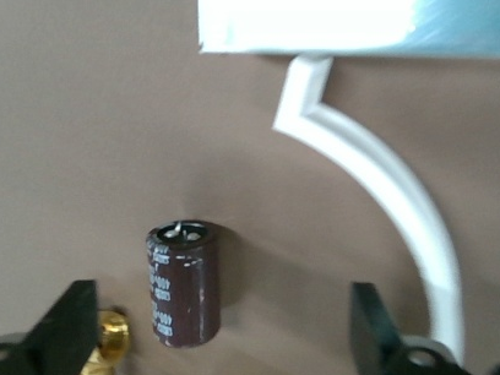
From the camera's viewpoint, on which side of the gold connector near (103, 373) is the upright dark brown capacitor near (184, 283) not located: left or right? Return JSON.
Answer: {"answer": "left"}
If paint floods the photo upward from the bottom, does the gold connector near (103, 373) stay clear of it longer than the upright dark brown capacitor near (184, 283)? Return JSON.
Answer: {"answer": "no"}
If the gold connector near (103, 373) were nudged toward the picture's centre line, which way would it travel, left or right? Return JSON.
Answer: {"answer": "right"}
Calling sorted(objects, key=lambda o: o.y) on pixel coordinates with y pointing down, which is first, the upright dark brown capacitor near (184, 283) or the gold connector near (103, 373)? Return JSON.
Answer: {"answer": "the upright dark brown capacitor"}
